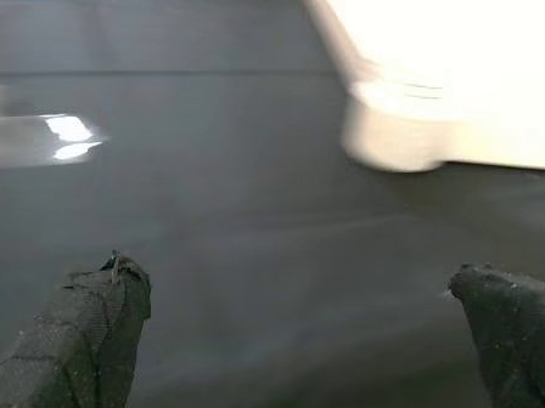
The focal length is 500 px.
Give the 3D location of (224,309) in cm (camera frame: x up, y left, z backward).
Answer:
(-4.3, 2.0, -19.9)

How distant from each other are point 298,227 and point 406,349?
0.265ft

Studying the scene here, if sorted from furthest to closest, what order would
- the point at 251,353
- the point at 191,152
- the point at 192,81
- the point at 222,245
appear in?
the point at 192,81
the point at 191,152
the point at 222,245
the point at 251,353

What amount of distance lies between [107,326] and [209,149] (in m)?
0.221

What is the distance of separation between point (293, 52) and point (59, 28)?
19.9cm

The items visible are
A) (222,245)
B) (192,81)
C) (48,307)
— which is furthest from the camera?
(192,81)

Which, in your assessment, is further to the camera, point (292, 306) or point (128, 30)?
point (128, 30)

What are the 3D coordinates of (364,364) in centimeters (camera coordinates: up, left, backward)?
(-6.3, -3.6, -19.1)

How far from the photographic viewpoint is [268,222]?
0.248 meters

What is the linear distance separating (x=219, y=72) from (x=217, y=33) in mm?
89

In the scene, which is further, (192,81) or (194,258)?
(192,81)

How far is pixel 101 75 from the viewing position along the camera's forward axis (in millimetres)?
351

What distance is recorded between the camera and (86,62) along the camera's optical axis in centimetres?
36.7

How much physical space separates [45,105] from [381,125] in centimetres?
20.7

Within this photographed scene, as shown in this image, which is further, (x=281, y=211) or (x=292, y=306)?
(x=281, y=211)

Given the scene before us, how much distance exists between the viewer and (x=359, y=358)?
0.193 meters

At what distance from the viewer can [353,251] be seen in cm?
24.1

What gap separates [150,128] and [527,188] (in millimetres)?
240

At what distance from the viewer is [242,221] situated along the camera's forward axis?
0.805 feet

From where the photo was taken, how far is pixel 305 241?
24.1 centimetres

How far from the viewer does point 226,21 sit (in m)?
0.487

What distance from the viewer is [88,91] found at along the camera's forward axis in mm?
328

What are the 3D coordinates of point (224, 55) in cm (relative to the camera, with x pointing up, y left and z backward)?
(12.4, 4.0, -41.3)
